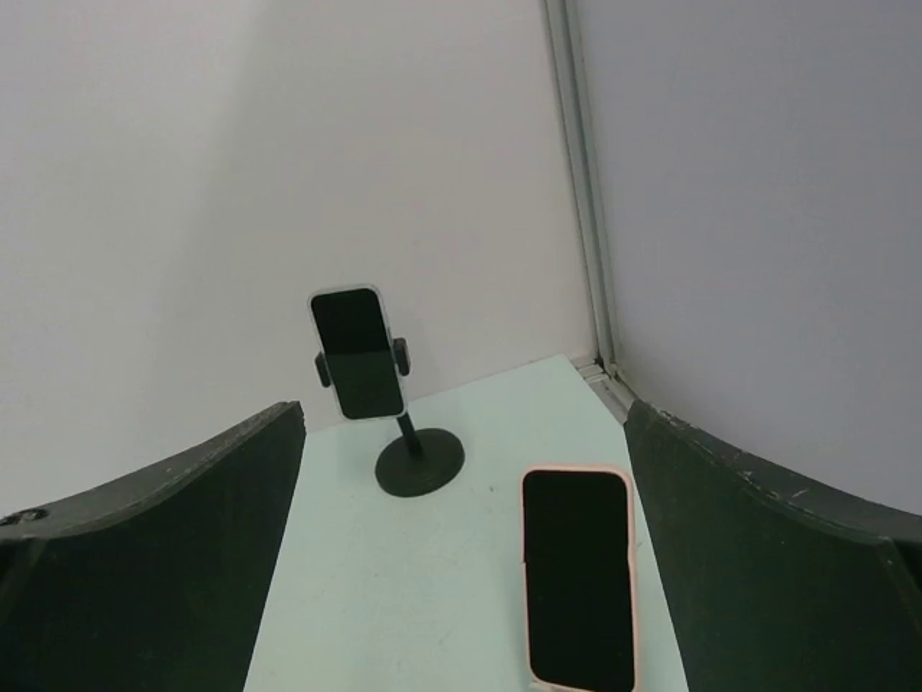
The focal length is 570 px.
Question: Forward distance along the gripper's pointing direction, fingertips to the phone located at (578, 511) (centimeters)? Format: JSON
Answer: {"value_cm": 6.7}

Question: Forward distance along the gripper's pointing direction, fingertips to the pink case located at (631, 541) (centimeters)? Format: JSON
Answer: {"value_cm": 4.8}

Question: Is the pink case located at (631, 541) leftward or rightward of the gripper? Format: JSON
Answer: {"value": "right"}

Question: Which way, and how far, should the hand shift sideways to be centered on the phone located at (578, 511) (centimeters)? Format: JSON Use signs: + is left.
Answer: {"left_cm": -7.3}

